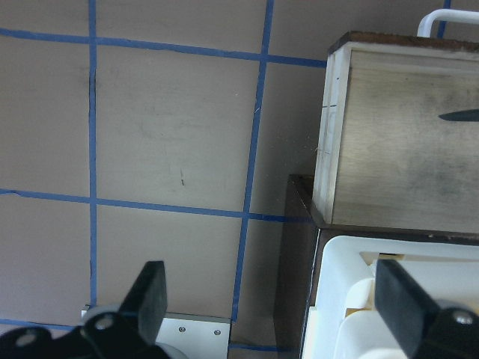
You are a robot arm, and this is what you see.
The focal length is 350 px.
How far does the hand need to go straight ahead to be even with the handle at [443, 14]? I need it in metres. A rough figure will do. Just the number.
0.22
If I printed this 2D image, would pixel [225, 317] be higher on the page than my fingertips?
no
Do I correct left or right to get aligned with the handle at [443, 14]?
right
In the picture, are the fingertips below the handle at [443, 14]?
yes
